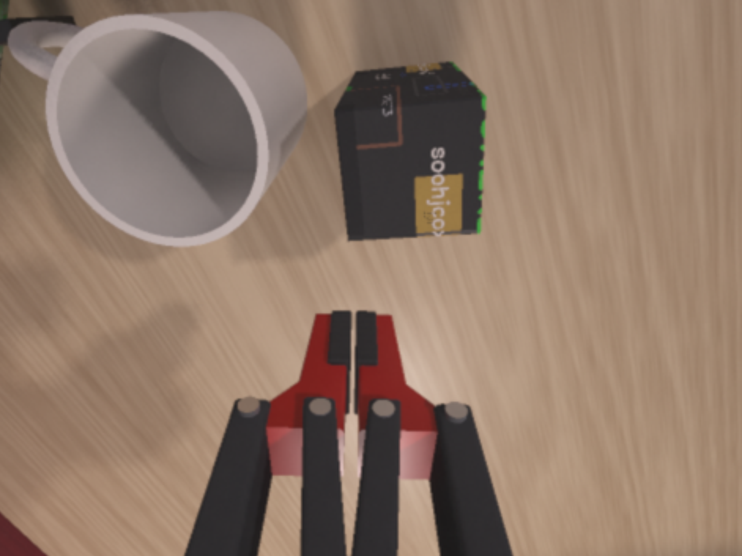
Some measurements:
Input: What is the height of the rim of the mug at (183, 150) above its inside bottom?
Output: 94 millimetres
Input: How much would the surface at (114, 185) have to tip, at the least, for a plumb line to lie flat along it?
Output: 0°
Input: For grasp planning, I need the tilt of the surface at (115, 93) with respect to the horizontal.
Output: 90°
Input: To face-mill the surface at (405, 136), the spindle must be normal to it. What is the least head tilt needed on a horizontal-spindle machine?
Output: 90°
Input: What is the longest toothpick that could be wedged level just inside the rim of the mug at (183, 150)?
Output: 77 millimetres
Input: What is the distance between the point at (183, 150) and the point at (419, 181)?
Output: 165 millimetres
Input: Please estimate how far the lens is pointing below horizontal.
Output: 61°
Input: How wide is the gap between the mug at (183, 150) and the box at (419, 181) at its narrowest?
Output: 27 millimetres
